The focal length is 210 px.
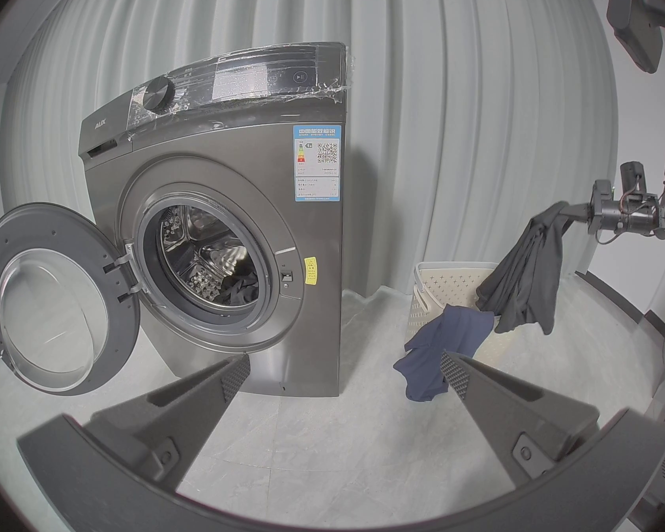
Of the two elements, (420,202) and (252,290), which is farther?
(420,202)

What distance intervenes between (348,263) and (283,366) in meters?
0.612

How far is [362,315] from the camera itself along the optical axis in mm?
945

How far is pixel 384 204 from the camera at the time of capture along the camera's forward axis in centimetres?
83.2

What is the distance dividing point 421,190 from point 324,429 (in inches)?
37.17

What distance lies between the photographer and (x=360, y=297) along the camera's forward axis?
1.062 metres

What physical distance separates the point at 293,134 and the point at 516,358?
107.9 centimetres

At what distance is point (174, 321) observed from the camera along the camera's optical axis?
45.0 centimetres

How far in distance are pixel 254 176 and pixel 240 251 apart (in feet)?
1.568

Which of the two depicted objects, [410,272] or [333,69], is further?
[410,272]

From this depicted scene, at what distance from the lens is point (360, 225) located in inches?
34.58

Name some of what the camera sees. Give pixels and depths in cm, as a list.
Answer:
- drum (215,263): 71.4 cm

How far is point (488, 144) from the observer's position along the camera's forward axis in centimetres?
70.1

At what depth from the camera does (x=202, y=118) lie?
22.9cm

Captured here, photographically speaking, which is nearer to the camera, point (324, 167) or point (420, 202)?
point (324, 167)

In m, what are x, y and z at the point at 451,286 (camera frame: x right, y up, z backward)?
(0.438, -0.081, -0.689)

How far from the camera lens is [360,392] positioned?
61.2cm

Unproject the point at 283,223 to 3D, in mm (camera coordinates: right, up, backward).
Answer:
(-78, 68, -318)
